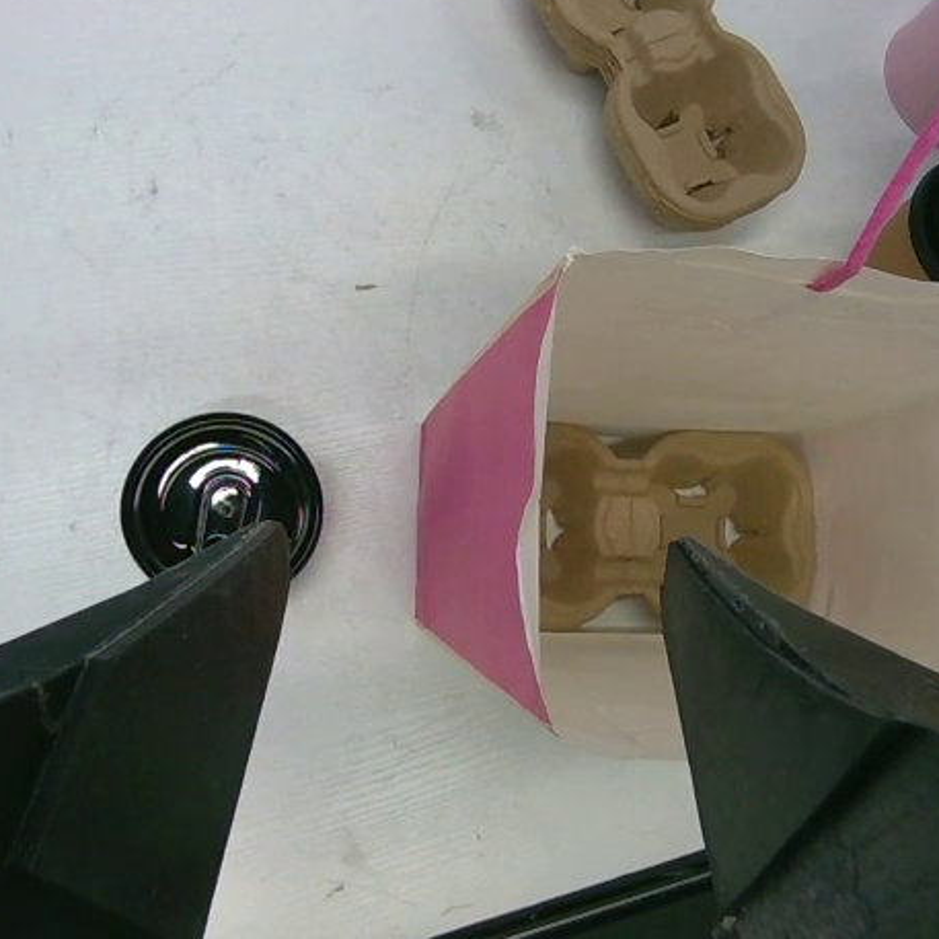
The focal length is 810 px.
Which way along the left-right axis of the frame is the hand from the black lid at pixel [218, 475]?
right
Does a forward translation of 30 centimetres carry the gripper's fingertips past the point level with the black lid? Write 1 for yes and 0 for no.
1
